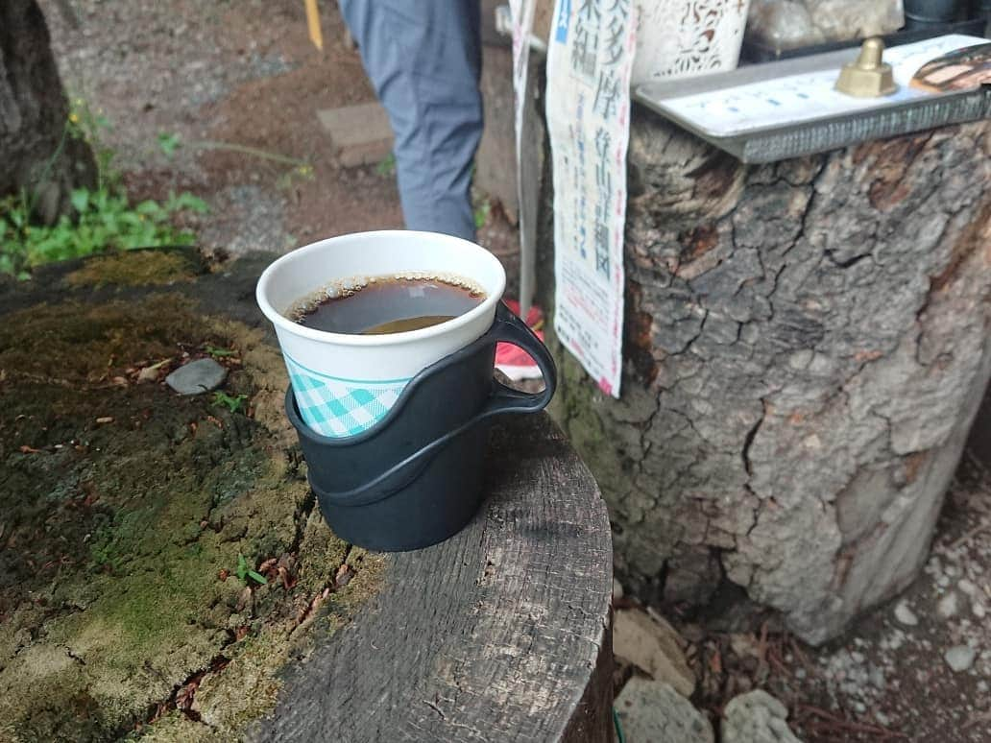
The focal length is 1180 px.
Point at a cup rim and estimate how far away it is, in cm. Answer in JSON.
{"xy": [385, 337], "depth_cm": 34.6}
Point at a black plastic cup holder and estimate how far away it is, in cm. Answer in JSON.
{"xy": [422, 446], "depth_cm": 37.0}
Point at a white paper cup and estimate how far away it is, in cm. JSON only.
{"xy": [369, 361], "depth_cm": 35.2}
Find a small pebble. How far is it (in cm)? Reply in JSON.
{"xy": [196, 376], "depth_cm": 46.8}
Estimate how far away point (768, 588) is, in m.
0.65
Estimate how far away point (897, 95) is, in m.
0.48
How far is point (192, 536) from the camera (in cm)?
39.7
